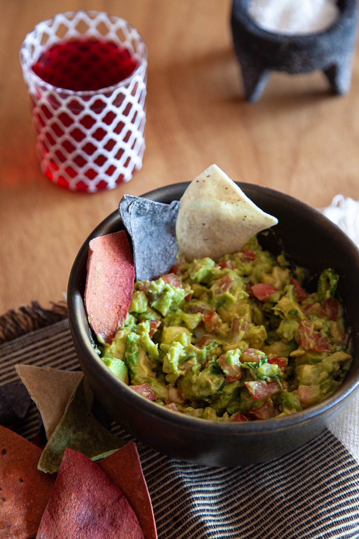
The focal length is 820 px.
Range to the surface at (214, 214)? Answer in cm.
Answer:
45.1 cm
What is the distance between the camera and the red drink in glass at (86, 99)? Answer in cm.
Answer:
51.9 cm
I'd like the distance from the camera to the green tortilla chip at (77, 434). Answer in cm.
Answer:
41.9 cm
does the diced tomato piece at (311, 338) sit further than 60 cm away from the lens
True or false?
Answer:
false
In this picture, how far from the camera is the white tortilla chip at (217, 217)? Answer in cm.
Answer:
45.1 cm
